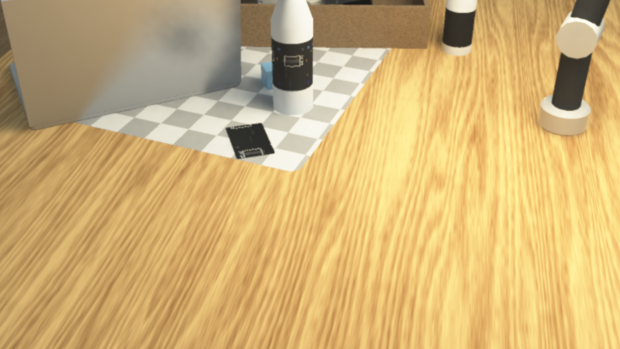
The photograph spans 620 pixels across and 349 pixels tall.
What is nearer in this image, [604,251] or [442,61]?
[604,251]

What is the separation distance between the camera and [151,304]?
82.1 centimetres

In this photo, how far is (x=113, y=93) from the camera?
3.715 ft

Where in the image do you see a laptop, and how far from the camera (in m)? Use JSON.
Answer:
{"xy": [124, 43], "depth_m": 1.090}

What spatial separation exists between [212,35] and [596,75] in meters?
0.619

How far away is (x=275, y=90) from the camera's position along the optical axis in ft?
3.744

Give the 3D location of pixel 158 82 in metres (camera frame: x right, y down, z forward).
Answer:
(-0.225, -0.136, 1.154)

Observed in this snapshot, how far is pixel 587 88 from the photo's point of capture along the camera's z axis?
1217 mm

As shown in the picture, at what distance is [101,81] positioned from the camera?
111.0 cm

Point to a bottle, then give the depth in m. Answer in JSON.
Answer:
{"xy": [292, 42], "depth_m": 1.083}

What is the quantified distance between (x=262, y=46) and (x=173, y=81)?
234 mm

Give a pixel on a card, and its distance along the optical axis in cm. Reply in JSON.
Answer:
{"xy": [250, 140], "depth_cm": 108.8}

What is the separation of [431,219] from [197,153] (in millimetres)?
336

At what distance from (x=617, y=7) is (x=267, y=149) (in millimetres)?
828

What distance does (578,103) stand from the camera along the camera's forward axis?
1.085 m

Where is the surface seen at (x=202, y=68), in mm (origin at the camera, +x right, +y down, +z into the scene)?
(-163, -160, 1173)

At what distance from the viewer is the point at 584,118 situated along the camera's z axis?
1084 mm

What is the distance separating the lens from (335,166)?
103.5 cm
